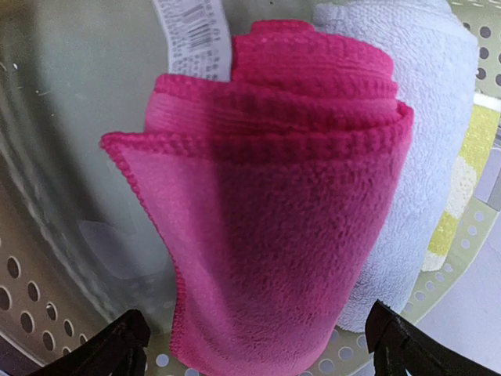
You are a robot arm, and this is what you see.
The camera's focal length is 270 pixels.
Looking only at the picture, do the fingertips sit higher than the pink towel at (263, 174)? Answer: no
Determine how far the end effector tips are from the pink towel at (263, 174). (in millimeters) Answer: around 67 mm
